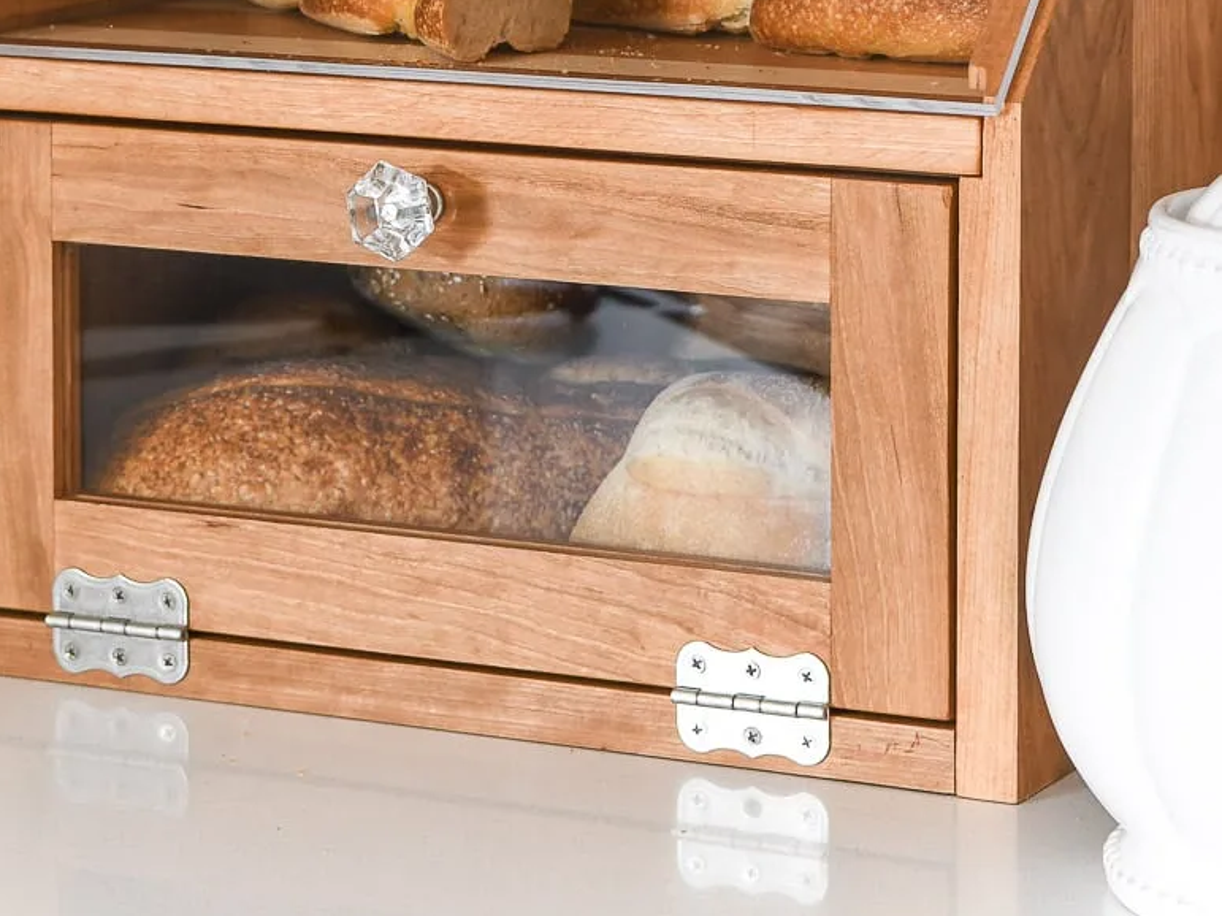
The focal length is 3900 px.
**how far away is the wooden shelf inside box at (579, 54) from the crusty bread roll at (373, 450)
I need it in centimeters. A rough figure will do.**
Around 15cm.

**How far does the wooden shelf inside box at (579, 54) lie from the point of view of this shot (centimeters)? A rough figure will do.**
Around 133cm.

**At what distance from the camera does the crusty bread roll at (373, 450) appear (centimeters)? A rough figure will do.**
Around 132cm.

